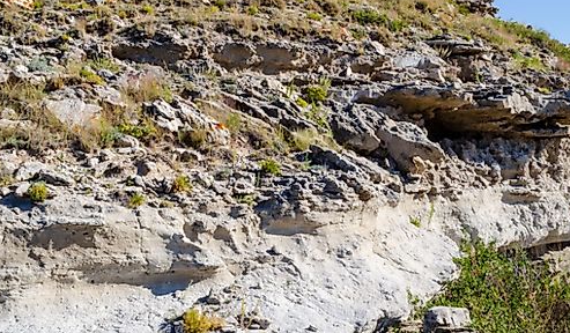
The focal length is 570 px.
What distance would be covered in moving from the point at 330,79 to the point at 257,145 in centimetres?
376

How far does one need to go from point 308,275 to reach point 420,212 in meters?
3.00

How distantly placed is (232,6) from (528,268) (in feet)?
32.2

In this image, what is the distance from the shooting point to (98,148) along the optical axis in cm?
733

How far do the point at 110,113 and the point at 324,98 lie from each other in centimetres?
436

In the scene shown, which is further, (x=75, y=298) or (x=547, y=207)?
(x=547, y=207)

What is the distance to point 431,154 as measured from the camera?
9.68 metres

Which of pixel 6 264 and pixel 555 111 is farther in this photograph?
pixel 555 111

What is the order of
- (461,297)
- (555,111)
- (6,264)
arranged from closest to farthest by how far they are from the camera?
(6,264) < (461,297) < (555,111)

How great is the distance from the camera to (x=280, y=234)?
7.11 m

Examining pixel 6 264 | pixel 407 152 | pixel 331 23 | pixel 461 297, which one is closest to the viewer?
pixel 6 264

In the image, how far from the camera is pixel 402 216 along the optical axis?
8732 millimetres

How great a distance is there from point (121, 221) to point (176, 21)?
7.67 metres

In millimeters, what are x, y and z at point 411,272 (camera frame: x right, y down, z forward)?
(1705, 1421, 7935)

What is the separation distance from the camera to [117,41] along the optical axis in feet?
38.4

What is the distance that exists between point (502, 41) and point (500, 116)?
1015 centimetres

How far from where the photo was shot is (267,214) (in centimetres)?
709

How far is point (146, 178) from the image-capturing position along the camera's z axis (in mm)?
6988

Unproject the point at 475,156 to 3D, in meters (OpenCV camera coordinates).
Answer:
(3.62, -0.20, 10.96)

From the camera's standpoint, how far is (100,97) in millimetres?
8264

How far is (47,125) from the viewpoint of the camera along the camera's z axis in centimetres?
742

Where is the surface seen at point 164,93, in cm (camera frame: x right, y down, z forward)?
(-191, -117, 896)

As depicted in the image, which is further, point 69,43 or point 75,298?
point 69,43
